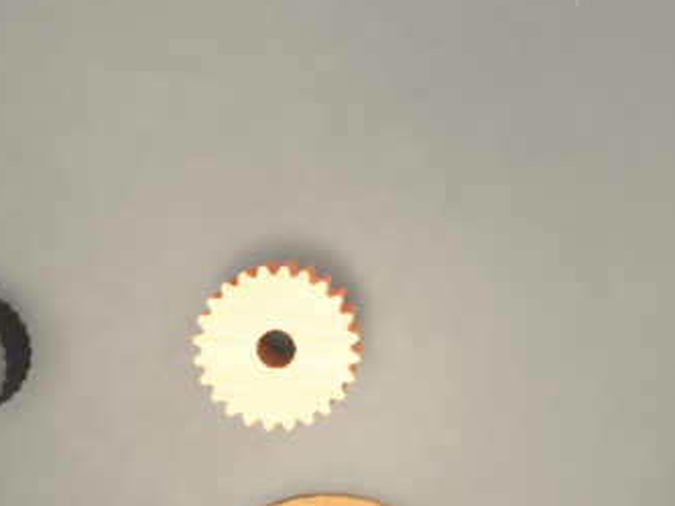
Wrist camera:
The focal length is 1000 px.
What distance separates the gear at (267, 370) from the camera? 28.9 centimetres
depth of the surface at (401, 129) 30.5 centimetres
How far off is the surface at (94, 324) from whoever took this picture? 31.5 centimetres
